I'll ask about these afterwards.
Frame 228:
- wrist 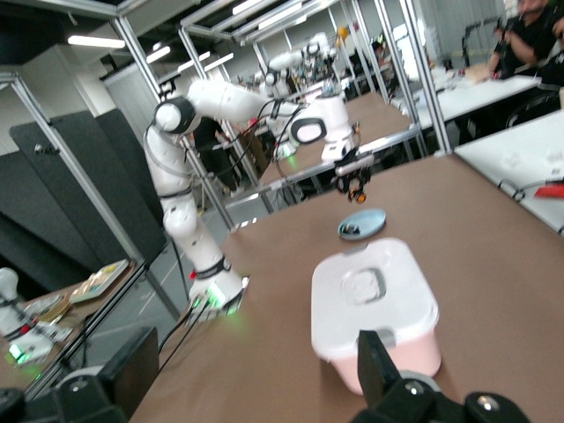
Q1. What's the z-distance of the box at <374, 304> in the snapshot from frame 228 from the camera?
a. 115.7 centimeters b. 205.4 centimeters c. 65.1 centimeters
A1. c.

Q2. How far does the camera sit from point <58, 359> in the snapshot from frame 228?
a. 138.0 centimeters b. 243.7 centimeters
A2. a.

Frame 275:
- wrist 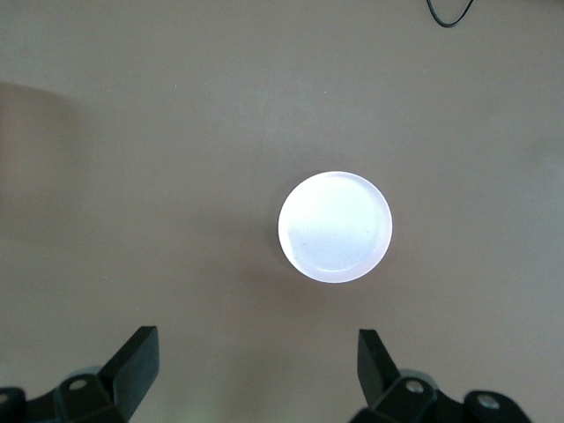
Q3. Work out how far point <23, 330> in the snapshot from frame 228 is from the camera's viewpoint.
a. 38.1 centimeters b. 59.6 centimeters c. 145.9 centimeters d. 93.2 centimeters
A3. c.

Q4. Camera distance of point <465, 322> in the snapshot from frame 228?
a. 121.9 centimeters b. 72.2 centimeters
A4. b.

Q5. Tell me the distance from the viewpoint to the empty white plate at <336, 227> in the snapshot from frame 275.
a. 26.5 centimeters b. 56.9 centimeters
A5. b.

